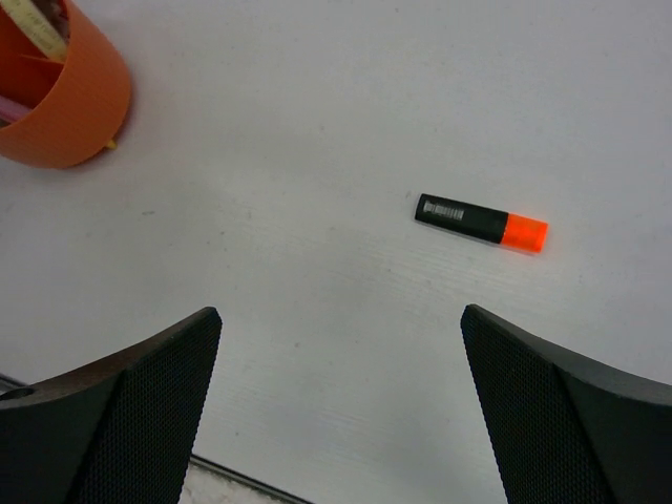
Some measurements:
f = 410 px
fingertips to the orange-ended highlighter near x=509, y=230 along approach axis: 5.8 inches
L/R offset to the orange-ended highlighter near x=509, y=230: right 5.3 inches
